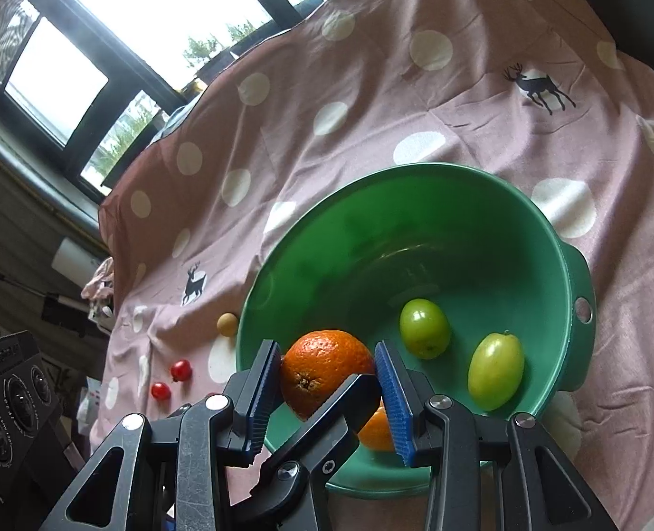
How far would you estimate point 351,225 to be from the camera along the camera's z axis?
9.31 inches

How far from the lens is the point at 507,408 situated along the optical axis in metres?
0.13

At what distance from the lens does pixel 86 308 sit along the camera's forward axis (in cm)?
110.5

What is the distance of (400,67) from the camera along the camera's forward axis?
1.175 ft

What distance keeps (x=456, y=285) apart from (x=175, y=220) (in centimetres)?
59.5

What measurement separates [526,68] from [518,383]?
0.38 meters

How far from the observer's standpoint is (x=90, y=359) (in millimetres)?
1659

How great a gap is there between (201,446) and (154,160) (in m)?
0.66

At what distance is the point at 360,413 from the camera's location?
95mm

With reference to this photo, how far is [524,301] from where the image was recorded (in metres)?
0.15

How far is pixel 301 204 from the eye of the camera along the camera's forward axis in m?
0.35

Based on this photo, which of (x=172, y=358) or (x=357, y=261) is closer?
(x=357, y=261)

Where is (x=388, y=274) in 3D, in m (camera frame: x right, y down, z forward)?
(0.051, 0.007, 0.240)

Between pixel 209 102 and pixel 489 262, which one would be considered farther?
pixel 209 102

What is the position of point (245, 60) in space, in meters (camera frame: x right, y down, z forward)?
(-0.159, -0.401, 0.453)

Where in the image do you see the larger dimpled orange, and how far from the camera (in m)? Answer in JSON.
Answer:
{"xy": [315, 364], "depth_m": 0.107}

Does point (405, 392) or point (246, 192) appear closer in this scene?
point (405, 392)

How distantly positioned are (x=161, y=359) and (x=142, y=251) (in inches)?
15.43
